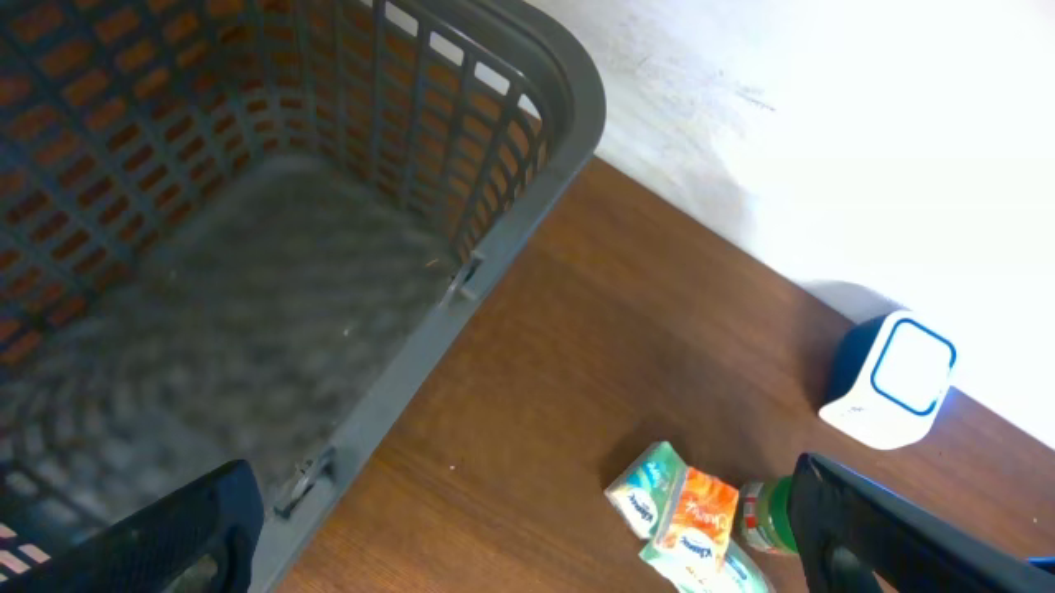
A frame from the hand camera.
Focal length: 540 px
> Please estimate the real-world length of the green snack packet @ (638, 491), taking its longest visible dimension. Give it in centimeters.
7.5 cm, roughly.
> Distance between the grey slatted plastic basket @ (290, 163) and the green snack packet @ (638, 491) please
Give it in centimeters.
Just about 44.0 cm.
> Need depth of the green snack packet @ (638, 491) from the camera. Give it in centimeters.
47.3 cm.
